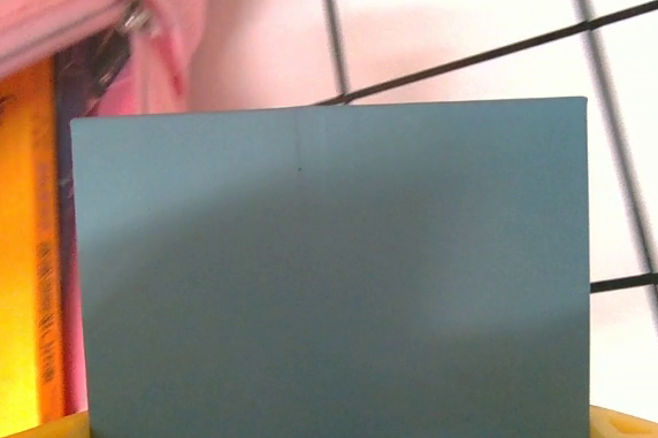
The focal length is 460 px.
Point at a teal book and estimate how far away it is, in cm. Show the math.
Position in the image: (330, 308)
Endpoints: (84, 327), (588, 317)
Size in the image = sqrt((588 - 84)**2 + (327 - 317)**2) = 504 px
True size ~ 8.2 cm
Depth = focal length * true size / size in the image = 460 * 8.2 / 504 = 7.5 cm
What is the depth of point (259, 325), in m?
0.073
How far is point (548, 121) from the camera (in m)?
0.072
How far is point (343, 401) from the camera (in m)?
0.073
